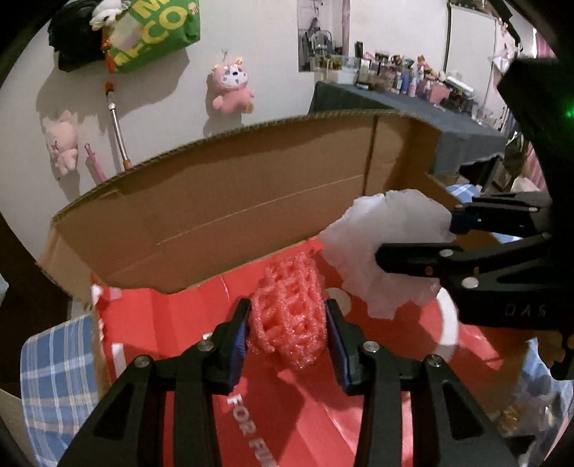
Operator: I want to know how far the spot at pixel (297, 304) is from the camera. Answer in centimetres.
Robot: Approx. 9.0 cm
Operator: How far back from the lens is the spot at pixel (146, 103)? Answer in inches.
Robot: Approx. 23.3 in
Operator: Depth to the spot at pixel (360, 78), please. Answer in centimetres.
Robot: Approx. 77.4 cm
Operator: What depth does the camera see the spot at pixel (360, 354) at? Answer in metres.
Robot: Approx. 0.071 m
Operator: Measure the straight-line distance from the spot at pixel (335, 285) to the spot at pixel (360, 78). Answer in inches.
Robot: Approx. 41.9 in
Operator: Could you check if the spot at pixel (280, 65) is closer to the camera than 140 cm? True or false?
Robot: True
